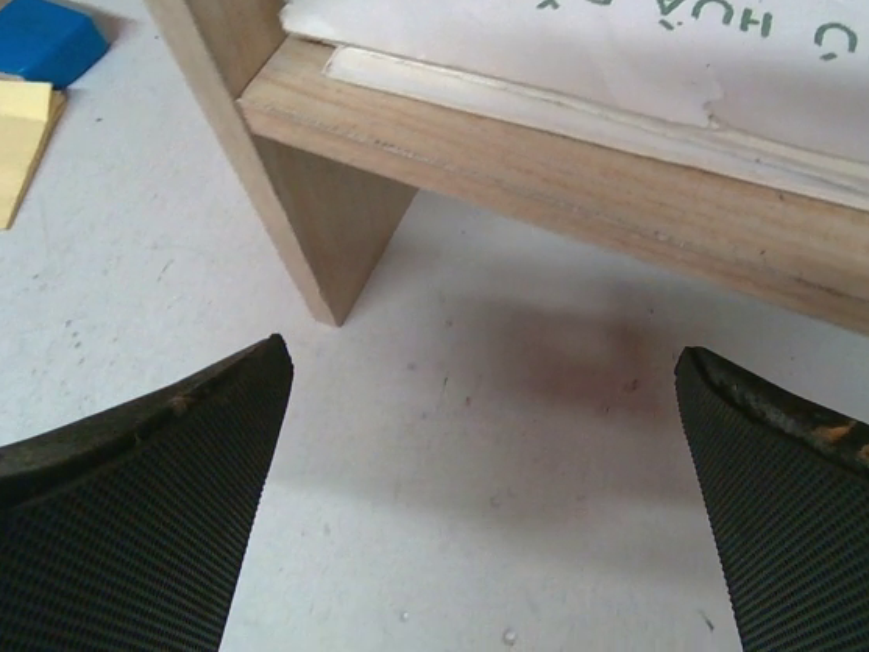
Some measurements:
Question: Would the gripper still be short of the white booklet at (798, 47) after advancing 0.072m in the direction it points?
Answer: no

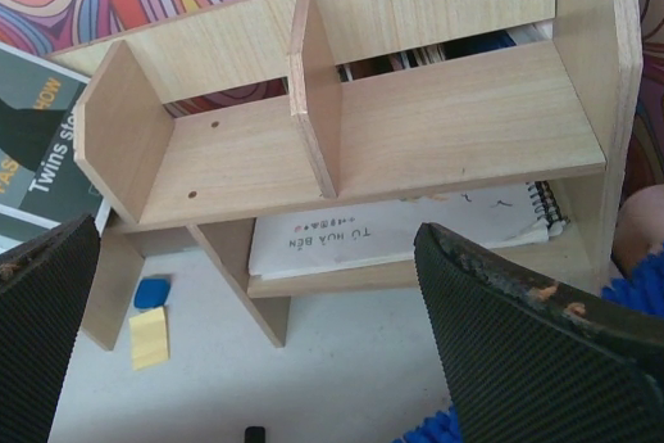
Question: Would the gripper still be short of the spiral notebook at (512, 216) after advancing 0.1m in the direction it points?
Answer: yes

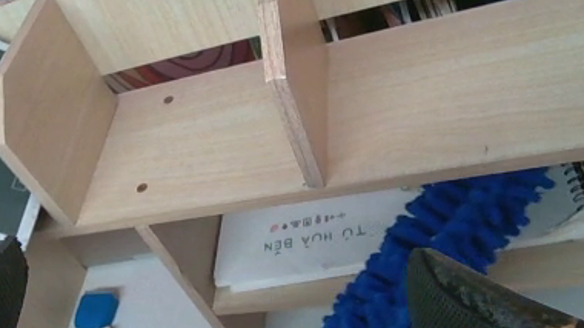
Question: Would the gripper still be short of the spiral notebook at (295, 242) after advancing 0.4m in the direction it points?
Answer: no

